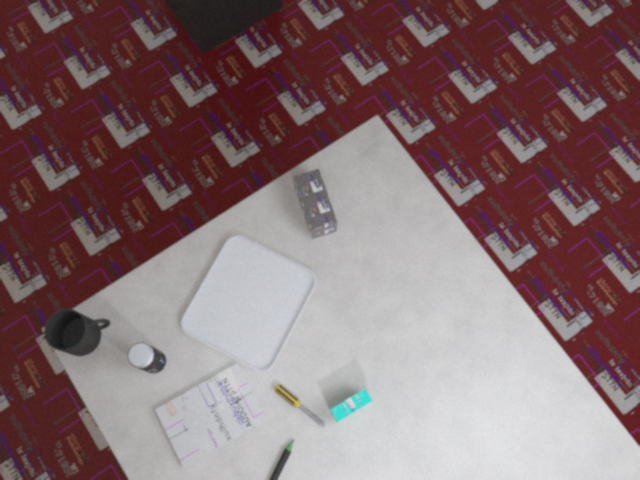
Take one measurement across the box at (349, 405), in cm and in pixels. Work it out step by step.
Real size ≈ 8.7 cm
Opposite edges: (333, 416), (368, 394)
Size in the image = √((368 - 333)² + (416 - 394)²) = 41 px
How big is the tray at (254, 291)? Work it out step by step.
Real size ≈ 25.4 cm
Opposite edges: (222, 352), (275, 253)
Size in the image = √((275 - 222)² + (352 - 253)²) = 112 px
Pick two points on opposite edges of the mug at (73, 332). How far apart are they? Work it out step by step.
Real size ≈ 11.7 cm
Opposite edges: (46, 324), (100, 340)
Size in the image = √((100 - 46)² + (340 - 324)²) = 56 px
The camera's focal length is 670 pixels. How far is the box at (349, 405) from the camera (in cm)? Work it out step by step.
Depth = focal length × real size / size in the image = 670 × 8.7 / 41 = 142.2 cm
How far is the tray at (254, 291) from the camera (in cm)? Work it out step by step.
Depth = focal length × real size / size in the image = 670 × 25.4 / 112 = 151.9 cm
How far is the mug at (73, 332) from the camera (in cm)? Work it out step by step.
Depth = focal length × real size / size in the image = 670 × 11.7 / 56 = 140.0 cm
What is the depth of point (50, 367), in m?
2.21
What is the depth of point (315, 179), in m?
1.53
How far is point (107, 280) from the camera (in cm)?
229.5
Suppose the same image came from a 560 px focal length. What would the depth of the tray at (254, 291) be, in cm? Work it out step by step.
Depth = focal length × real size / size in the image = 560 × 25.4 / 112 = 127.0 cm
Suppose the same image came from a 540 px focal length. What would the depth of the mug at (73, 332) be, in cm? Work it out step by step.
Depth = focal length × real size / size in the image = 540 × 11.7 / 56 = 112.8 cm
